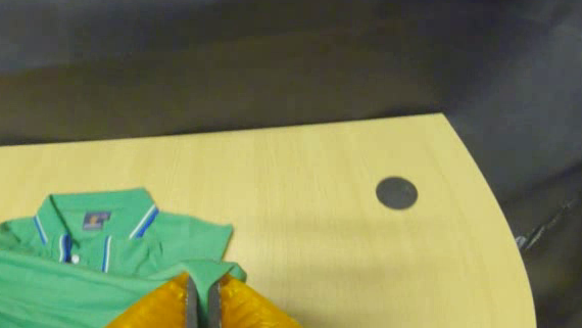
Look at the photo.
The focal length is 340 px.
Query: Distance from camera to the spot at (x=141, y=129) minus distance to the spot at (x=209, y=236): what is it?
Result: approximately 102mm
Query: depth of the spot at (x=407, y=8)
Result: approximately 338mm
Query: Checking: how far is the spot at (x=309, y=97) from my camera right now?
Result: approximately 453mm
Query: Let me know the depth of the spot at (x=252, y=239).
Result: approximately 363mm
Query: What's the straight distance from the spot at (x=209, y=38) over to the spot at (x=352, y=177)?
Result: approximately 267mm
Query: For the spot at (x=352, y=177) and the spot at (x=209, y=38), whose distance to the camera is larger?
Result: the spot at (x=352, y=177)
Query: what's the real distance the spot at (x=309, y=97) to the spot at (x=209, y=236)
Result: approximately 250mm
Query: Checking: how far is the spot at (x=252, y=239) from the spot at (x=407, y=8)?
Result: approximately 356mm
